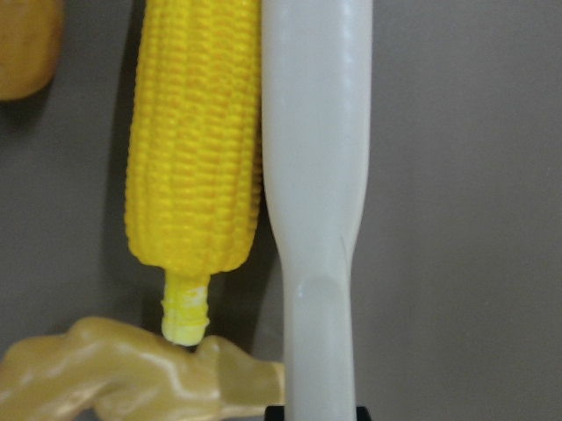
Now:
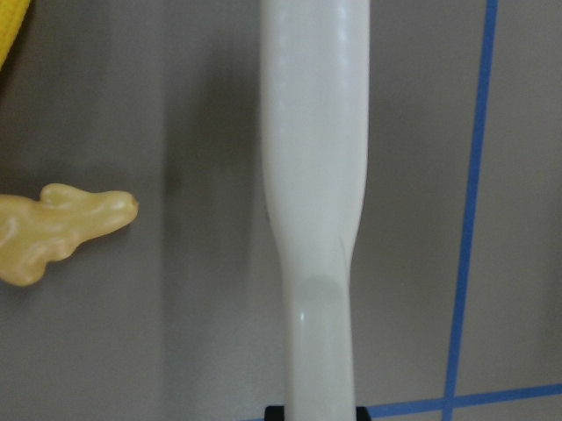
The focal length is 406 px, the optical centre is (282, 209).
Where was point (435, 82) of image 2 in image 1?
out of view
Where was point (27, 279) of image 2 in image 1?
out of view
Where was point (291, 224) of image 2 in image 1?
moved
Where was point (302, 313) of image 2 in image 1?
moved
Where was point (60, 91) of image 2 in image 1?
hidden
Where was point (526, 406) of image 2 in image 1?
out of view
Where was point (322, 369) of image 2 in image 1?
moved
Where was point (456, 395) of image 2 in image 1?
out of view
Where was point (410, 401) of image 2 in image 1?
out of view
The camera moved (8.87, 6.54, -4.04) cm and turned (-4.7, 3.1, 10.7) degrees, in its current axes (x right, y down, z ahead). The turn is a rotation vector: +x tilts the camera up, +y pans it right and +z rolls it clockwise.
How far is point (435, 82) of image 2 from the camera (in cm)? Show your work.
In image 1: out of view, so can't triangulate
Depth by eye ≈ 29.4 cm
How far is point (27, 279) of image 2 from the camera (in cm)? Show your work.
In image 1: out of view, so can't triangulate
Depth by eye ≈ 21.6 cm
